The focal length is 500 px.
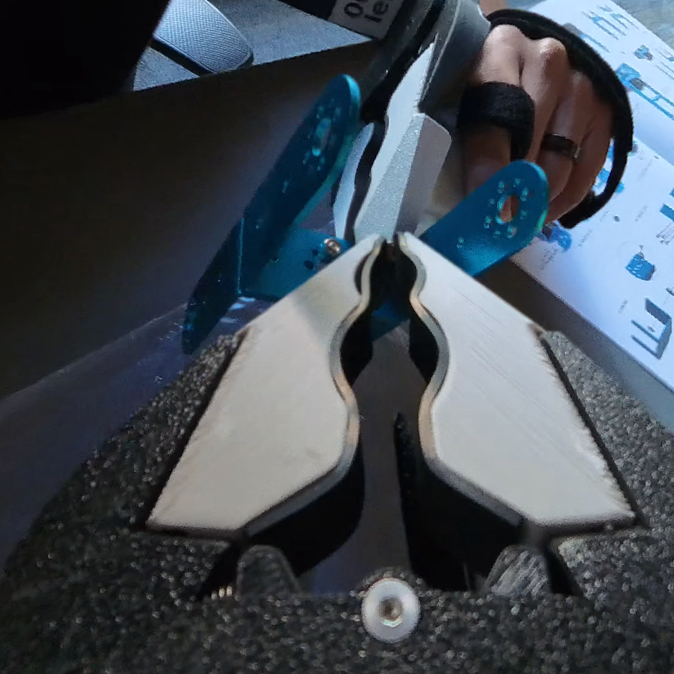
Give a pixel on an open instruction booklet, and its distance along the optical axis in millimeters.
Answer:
(673, 209), 366 millimeters

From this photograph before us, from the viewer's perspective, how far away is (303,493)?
71mm

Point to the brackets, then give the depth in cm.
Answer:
[491, 216], 13.2 cm

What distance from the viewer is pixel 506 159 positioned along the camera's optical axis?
0.562 ft

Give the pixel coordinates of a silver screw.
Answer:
(332, 245)

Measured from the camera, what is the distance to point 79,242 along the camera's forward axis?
0.268m

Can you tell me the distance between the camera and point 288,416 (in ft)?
0.268

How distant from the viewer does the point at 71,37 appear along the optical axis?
30.5cm

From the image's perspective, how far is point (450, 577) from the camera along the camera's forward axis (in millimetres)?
236

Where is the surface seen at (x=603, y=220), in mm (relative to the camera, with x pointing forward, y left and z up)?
(350, -204, 90)

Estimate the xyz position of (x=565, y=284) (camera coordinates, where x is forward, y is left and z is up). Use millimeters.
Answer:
(320, -157, 37)

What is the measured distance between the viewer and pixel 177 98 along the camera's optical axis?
319 millimetres

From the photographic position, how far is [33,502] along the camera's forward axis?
0.722 feet
